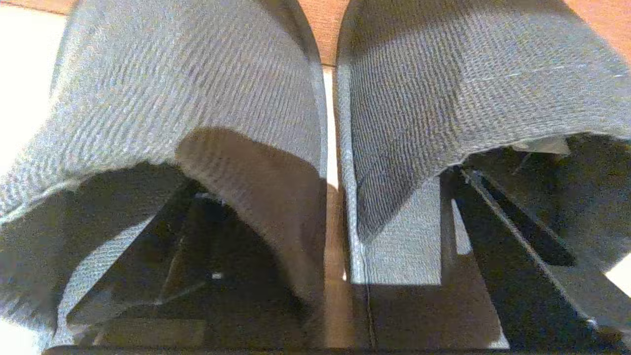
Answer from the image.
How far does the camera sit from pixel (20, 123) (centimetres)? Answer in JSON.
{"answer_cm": 12.3}
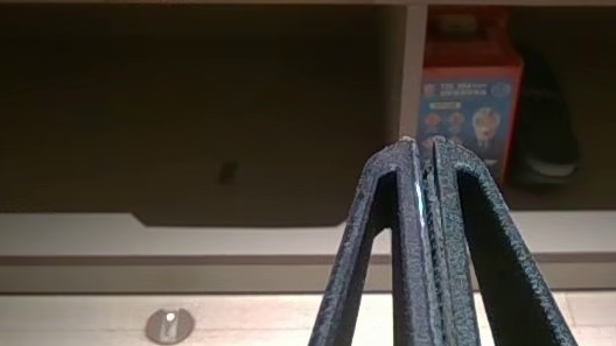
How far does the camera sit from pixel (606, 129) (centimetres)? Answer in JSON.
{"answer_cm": 109.8}
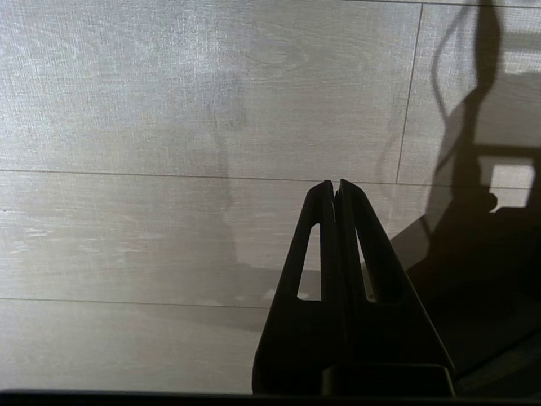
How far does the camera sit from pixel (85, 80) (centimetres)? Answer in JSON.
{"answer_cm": 42.8}
